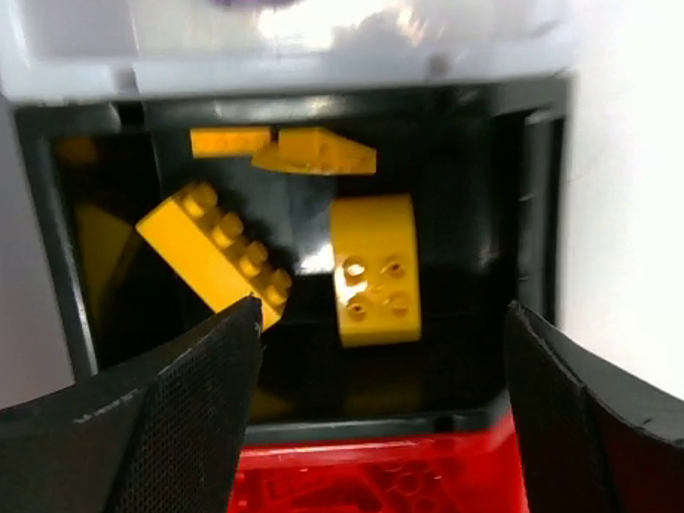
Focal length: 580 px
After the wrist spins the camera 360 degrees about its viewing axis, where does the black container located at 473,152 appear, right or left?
right

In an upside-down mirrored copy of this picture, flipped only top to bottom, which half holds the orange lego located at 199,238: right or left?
left

